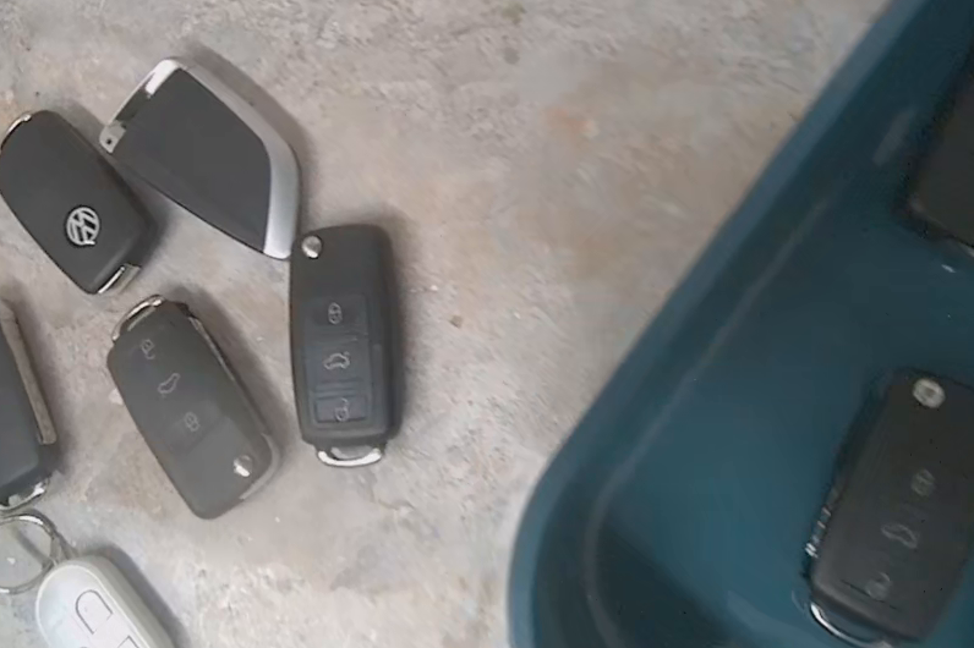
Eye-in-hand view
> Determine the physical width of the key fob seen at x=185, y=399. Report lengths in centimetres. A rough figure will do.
~4 centimetres
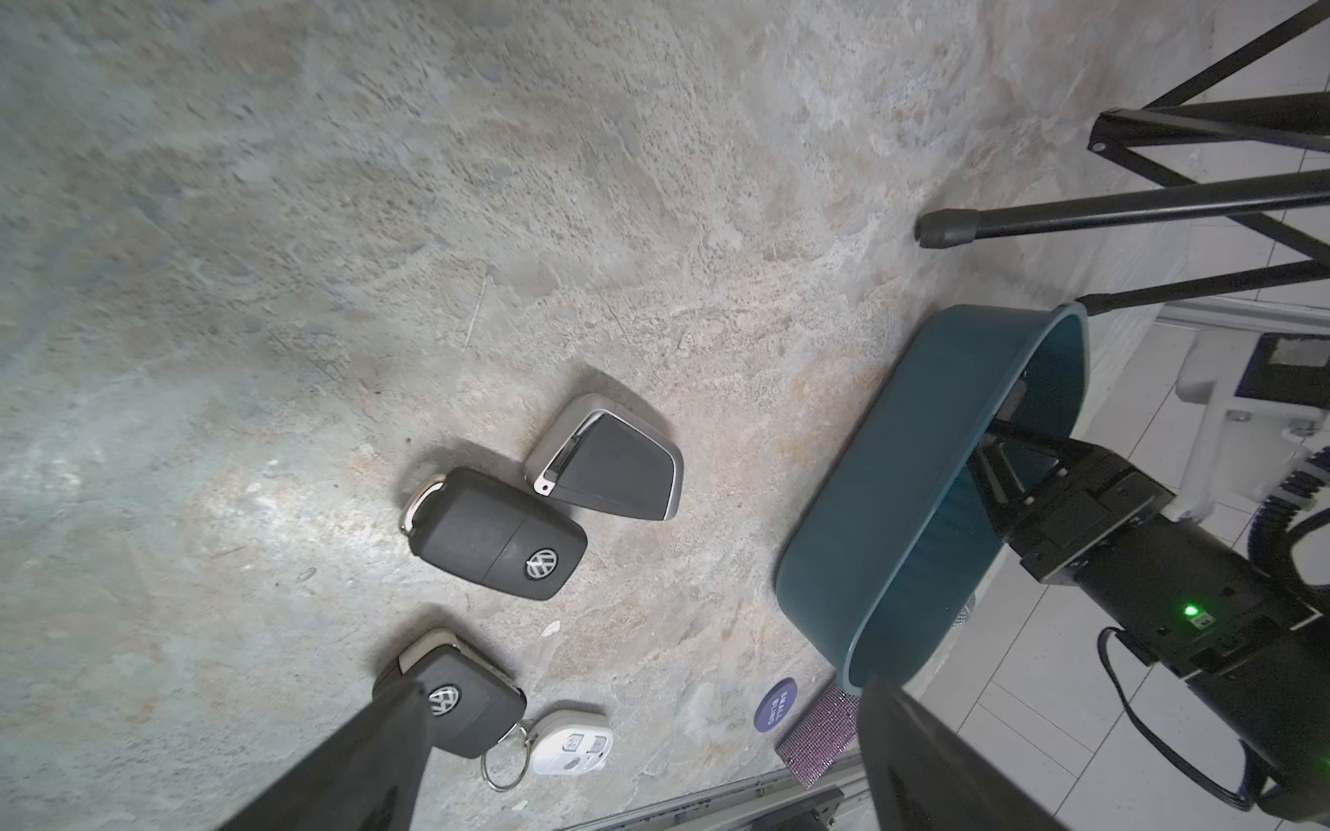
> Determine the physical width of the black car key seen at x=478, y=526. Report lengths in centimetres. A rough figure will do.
~3 centimetres
